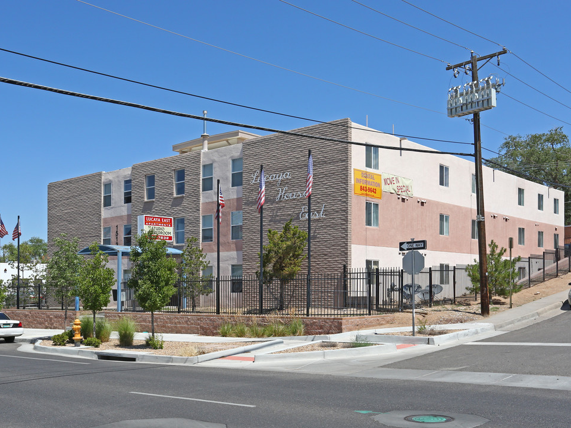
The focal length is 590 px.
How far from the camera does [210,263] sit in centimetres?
3486

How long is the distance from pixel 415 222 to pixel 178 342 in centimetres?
1602

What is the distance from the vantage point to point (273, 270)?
27794 mm

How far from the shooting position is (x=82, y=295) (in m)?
23.1

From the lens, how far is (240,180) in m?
33.7

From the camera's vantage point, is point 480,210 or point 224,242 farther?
point 224,242

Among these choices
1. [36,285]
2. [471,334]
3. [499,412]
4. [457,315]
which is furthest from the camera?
[36,285]

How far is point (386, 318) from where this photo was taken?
73.9 ft

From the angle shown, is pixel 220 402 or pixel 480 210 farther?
pixel 480 210

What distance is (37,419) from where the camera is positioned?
9.12 m

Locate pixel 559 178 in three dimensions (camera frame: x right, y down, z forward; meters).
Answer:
(32.39, -4.26, 69.80)

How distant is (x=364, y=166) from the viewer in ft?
96.5

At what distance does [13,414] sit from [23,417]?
1.33 ft

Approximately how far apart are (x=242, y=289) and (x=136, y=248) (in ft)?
31.4

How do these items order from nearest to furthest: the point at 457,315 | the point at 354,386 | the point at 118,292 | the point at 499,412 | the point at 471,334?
1. the point at 499,412
2. the point at 354,386
3. the point at 471,334
4. the point at 457,315
5. the point at 118,292

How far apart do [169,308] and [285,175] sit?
9034 millimetres

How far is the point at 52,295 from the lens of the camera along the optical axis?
33432mm

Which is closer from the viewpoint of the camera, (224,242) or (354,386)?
(354,386)

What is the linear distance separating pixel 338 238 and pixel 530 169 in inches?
1994

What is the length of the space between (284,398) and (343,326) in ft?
34.8

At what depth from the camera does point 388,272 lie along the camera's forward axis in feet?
78.7

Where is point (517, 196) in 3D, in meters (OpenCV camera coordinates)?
(17.02, -1.29, 43.30)

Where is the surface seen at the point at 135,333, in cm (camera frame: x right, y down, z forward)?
(-654, 524, 2612)
